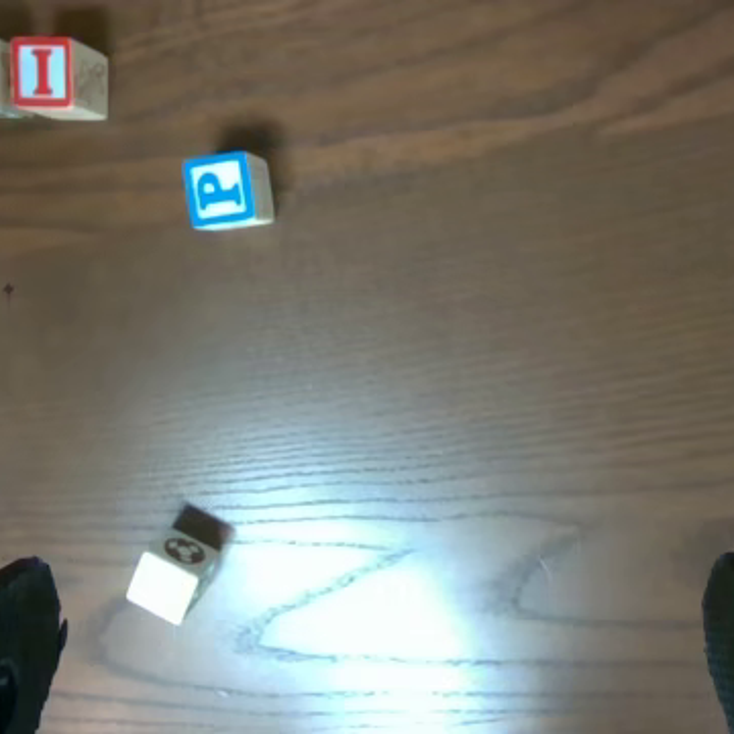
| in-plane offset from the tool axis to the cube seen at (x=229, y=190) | 2.5 inches left; 0.8 inches up |
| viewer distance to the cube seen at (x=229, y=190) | 11.3 inches |
